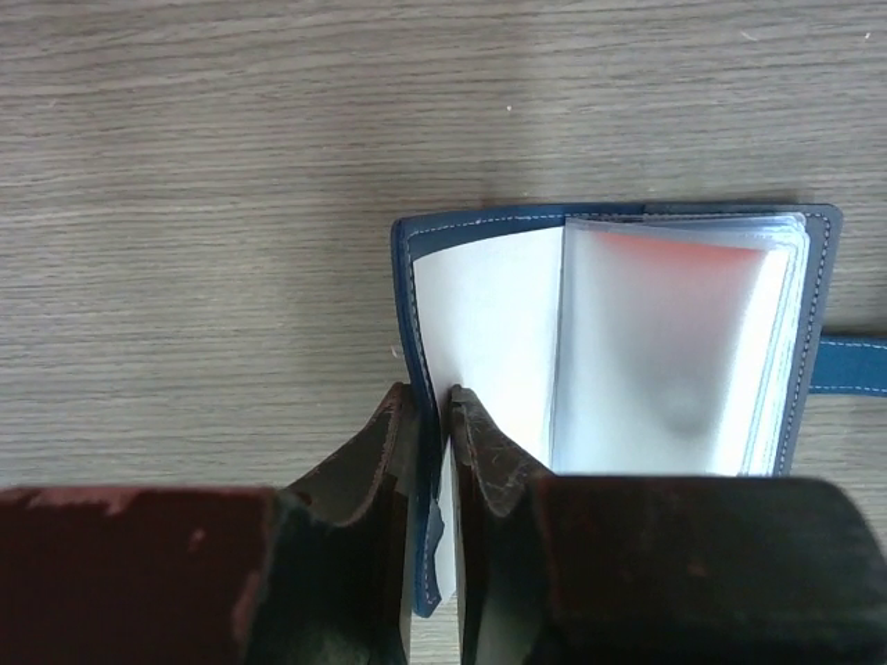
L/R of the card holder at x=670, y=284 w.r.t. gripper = right
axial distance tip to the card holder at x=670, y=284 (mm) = 31
